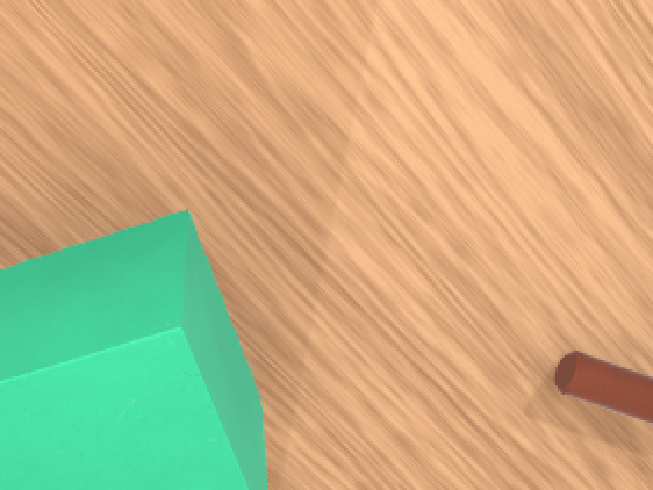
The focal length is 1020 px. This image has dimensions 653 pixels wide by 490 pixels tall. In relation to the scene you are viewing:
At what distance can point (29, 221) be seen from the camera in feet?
0.71

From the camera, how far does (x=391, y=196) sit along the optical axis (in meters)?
0.22

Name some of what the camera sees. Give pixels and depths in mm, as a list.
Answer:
- cube (101,412): 177 mm

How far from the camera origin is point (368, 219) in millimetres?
223

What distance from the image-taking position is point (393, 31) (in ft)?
0.68
